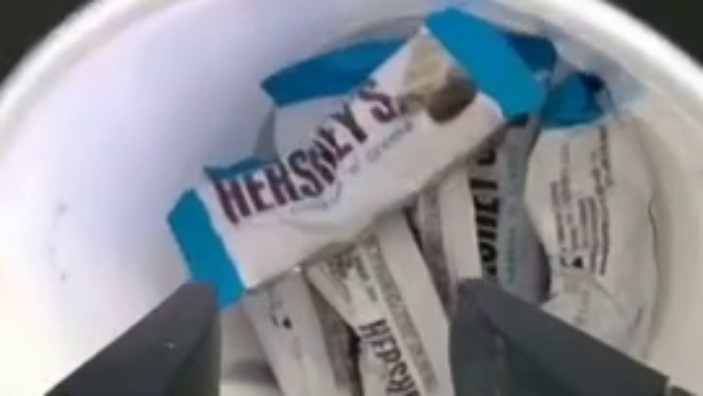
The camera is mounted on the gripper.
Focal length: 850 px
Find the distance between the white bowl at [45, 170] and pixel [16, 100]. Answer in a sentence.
It's about 22 mm.
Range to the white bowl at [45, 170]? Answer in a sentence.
The depth is 149 mm.
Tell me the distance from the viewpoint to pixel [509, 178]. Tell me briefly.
Roughly 197 mm.
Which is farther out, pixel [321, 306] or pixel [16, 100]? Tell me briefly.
Looks like pixel [321, 306].
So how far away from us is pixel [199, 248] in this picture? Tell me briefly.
Roughly 193 mm from the viewpoint.
